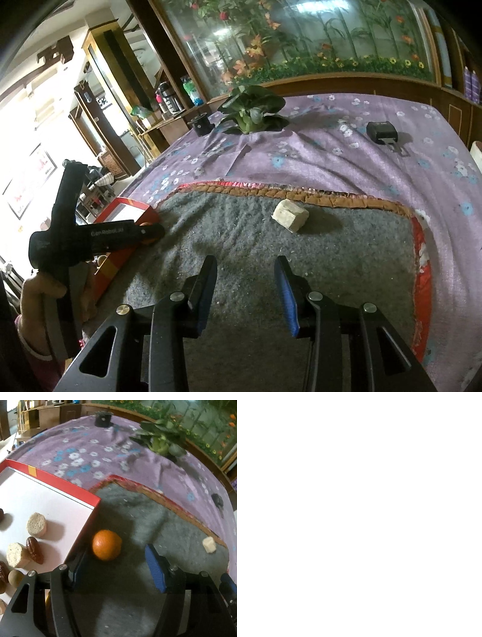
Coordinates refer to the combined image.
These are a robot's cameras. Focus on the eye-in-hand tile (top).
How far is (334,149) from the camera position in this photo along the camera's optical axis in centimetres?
25.9

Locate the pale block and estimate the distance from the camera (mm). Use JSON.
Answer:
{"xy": [290, 216], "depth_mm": 169}

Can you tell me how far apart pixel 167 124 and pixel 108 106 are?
3.405 m

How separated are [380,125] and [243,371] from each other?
1.232 feet

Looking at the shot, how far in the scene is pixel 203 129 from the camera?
1.786ft

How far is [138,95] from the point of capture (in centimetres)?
162.7

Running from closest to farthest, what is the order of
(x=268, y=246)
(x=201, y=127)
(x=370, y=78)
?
(x=268, y=246) < (x=201, y=127) < (x=370, y=78)

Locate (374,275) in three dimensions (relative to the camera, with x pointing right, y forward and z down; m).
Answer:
(0.110, 0.120, 0.050)

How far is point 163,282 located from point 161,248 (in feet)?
0.189

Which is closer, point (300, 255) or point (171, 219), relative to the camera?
point (300, 255)

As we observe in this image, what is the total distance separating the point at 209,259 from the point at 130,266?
203 millimetres

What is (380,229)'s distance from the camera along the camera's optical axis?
14.0cm

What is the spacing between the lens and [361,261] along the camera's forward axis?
0.134 m

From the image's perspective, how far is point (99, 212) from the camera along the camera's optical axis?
2.724 m

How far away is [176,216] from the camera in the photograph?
284 millimetres

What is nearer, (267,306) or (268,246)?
(267,306)

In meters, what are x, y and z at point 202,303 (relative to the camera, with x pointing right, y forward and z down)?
(-0.018, 0.078, 0.041)

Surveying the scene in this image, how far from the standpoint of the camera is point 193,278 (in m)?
0.094
